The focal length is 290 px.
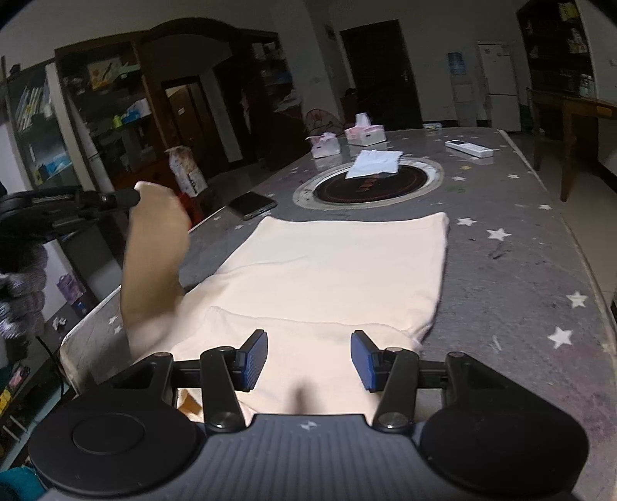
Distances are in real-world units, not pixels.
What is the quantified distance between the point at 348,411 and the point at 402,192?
0.403 m

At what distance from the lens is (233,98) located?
4073 mm

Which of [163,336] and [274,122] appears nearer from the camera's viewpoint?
[163,336]

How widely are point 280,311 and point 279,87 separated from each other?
4267 mm

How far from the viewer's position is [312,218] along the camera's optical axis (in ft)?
1.524

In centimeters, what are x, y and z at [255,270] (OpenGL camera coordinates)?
(-6.6, -0.4, -35.6)

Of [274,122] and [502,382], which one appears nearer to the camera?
[502,382]

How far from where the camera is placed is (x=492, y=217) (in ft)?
1.064

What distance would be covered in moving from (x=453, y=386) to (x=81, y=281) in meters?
1.939

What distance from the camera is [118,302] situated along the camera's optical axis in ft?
1.348

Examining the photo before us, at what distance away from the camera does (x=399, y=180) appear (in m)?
0.522

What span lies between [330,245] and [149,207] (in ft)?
0.717

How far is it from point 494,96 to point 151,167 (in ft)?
14.506

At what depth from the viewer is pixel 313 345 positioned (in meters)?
0.227

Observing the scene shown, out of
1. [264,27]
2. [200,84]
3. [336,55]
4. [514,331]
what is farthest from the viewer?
[200,84]

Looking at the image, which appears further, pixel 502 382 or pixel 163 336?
pixel 163 336

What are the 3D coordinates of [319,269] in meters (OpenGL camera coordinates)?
(0.013, -0.003, -0.320)

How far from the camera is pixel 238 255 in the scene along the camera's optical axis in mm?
398

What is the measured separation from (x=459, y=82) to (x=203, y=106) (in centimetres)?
429.7

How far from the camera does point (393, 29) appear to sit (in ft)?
10.746

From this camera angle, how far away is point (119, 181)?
1.763 m

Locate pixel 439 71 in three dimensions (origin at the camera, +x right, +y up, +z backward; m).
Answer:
(2.085, 3.104, -3.416)

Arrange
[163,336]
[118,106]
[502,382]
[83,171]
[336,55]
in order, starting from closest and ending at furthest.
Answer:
[502,382] → [163,336] → [83,171] → [118,106] → [336,55]
